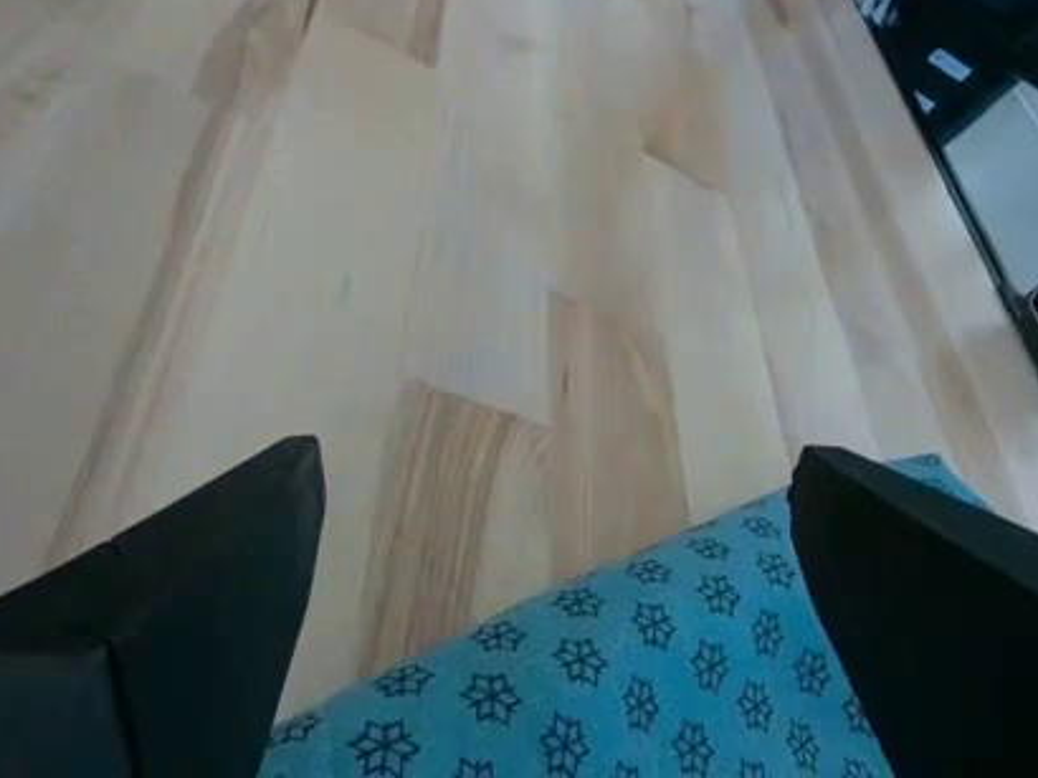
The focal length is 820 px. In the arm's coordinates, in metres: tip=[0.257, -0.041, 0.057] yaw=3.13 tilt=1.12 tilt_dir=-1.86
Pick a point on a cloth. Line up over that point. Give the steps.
Cloth: pixel (679, 652)
Going straight down, the gripper lands at: (367, 631)
Gap right in the picture: about 0.059 m
Gap up in the picture: about 0.000 m
Picture right, in the arm's axes = (cos(yaw), sin(yaw)) = (cos(3.13), sin(3.13)) = (-1.000, 0.012)
Picture up, in the arm's axes = (-sin(yaw), cos(yaw)) = (-0.012, -1.000)
Move = gap right * picture right + gap up * picture up = 0.059 * (-1.000, 0.012) + 0.000 * (-0.012, -1.000) = (-0.059, 0.001) m
New position = tip + move = (0.257, -0.041) + (-0.059, 0.001) = (0.198, -0.040) m
Length of the move = sqrt((-0.059)^2 + 0.001^2) = 0.059 m
Lined up to begin with (within 0.02 m)? 0.059 >= 0.02, so no
